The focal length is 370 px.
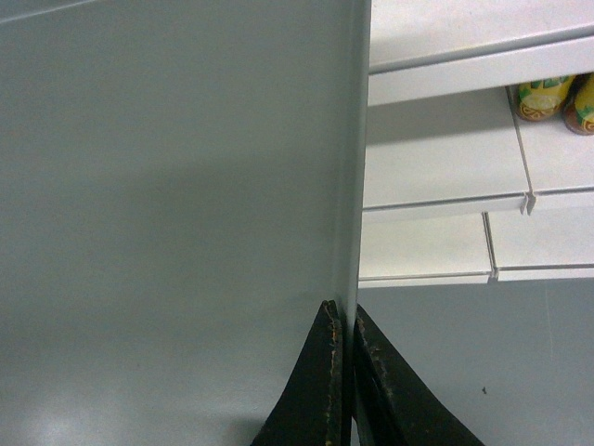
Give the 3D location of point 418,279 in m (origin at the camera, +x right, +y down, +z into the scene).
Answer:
(0.245, 0.110, 0.798)

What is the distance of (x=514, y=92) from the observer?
55.0cm

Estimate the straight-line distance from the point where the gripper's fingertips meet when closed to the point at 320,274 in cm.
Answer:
1.5

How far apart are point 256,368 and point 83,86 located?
0.501 ft

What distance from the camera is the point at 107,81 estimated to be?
0.168 meters

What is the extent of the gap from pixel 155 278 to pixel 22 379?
2.31 inches

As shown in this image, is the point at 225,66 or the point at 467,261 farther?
the point at 467,261

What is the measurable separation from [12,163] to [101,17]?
84 mm

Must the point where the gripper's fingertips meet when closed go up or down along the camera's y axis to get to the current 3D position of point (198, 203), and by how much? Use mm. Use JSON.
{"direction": "up", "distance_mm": 32}

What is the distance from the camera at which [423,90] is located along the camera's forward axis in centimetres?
29.8

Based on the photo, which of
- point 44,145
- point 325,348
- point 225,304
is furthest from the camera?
point 44,145

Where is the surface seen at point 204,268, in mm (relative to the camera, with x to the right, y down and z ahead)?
(-33, 14, 124)

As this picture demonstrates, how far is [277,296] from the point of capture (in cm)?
11.4

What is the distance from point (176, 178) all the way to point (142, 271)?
3.7 cm

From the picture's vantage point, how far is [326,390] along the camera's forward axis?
0.067 metres

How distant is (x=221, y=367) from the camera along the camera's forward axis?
11.1 centimetres

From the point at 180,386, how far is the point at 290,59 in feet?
0.402

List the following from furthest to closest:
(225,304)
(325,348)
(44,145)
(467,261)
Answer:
1. (467,261)
2. (44,145)
3. (225,304)
4. (325,348)

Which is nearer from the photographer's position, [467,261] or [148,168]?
[148,168]

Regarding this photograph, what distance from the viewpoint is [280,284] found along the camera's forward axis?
0.377ft

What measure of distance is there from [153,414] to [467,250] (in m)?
0.765

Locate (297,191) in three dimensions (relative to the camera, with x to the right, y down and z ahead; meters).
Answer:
(-0.002, -0.012, 0.124)

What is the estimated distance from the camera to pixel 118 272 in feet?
0.435

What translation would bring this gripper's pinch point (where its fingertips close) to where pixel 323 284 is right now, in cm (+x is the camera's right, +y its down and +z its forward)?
(-0.3, -0.6, 1.0)

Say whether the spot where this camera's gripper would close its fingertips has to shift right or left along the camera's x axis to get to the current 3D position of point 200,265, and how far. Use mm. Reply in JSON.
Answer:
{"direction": "left", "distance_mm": 44}

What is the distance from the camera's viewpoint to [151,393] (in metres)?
0.114

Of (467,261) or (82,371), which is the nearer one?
(82,371)
